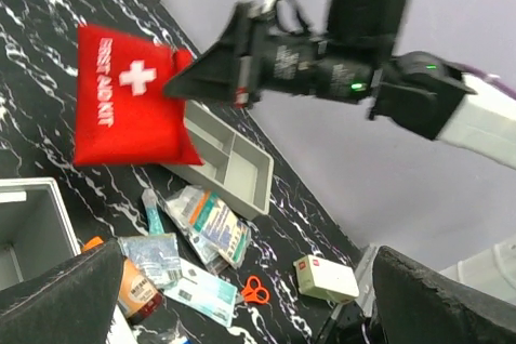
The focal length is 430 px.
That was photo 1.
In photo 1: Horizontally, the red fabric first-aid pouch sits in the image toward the left.
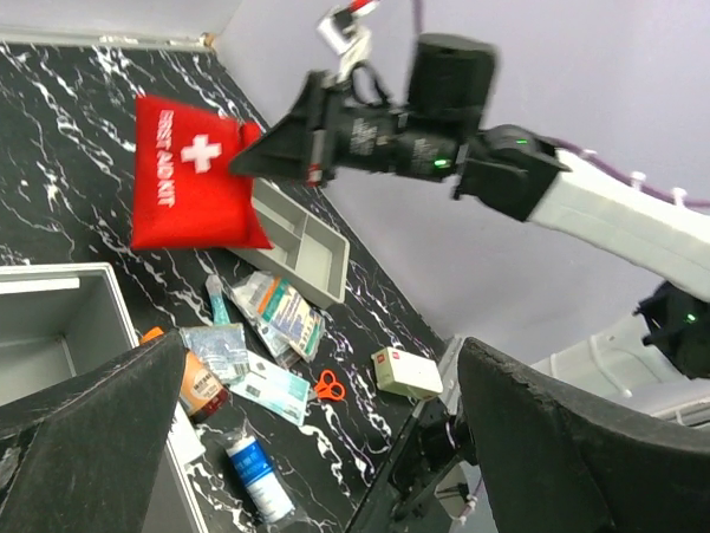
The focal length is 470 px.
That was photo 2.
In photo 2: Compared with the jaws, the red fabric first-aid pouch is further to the left in the image.
